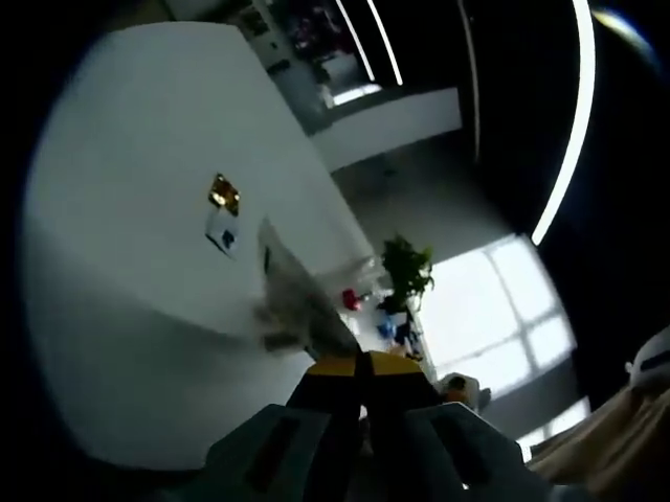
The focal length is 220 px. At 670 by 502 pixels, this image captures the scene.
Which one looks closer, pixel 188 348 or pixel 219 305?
pixel 188 348

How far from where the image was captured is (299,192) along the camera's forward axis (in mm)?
632

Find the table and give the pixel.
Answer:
[126,157]

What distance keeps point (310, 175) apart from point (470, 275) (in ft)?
6.97

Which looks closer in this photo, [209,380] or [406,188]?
[209,380]

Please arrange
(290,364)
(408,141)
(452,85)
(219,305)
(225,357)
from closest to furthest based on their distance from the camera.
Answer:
(225,357), (219,305), (290,364), (452,85), (408,141)

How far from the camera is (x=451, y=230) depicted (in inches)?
100.35

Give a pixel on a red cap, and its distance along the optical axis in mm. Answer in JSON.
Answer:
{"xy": [351, 300], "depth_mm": 303}

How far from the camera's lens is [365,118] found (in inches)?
91.09

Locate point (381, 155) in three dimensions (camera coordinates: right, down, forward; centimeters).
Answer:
(42.2, -169.2, 337.7)

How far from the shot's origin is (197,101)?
244 millimetres

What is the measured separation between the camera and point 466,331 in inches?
79.68

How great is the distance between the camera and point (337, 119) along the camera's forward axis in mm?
2300

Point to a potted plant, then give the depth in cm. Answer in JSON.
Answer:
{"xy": [406, 270], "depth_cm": 106.9}

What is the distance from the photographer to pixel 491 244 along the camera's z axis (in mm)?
2290

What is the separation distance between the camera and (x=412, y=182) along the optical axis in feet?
9.88

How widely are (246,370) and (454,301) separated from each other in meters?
2.34

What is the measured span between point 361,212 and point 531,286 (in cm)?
241.4

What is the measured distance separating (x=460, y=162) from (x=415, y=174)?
0.77m

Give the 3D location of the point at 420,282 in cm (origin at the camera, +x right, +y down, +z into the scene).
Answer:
(32.5, 12.7, 108.8)
